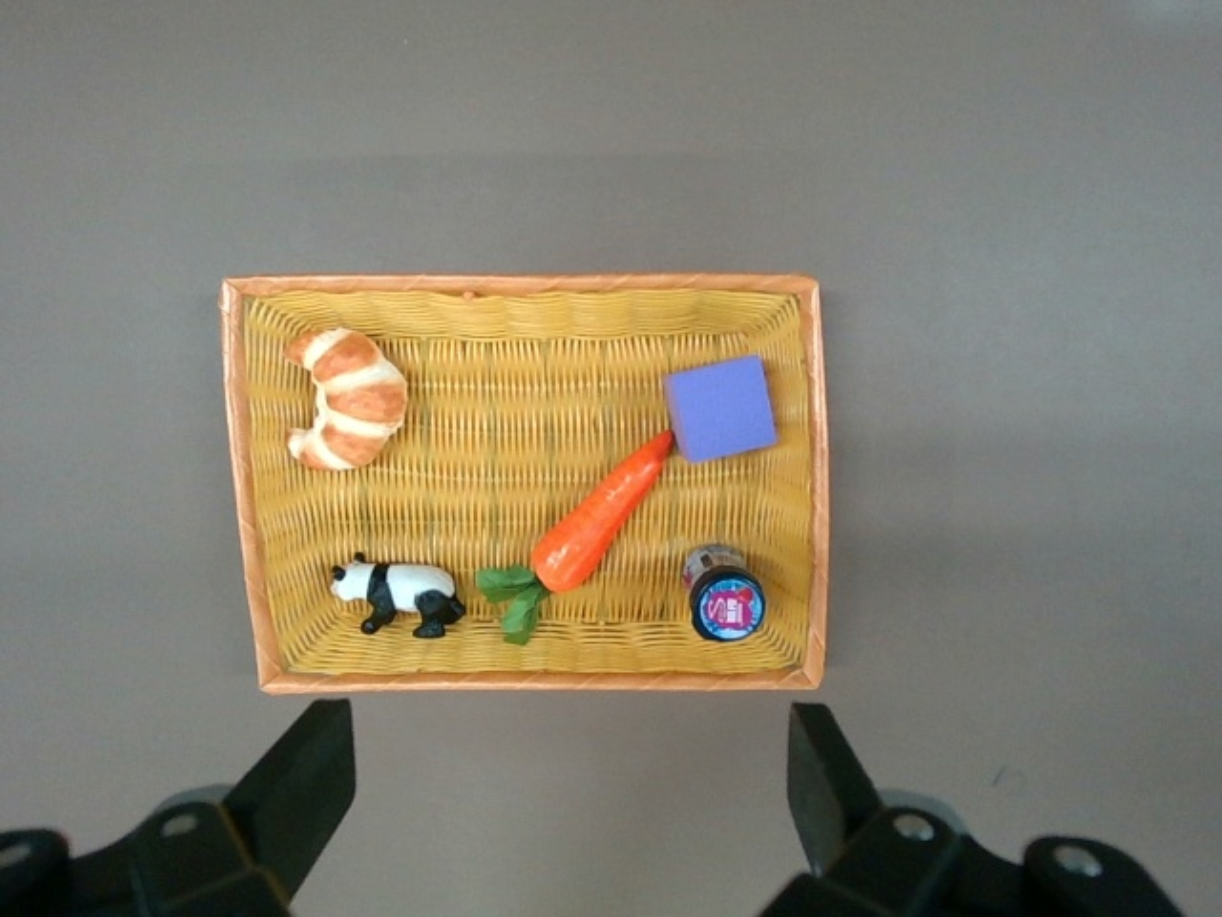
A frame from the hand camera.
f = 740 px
Prompt: A mislabeled point sits on the orange toy carrot although it was supposed to mark the croissant toy. Is the mistake an offset to the left or right?
Response: Right

Prompt: A crop window is centered on the orange toy carrot. To re-center it on the croissant toy, which way should it slide, right or left?
Response: Left

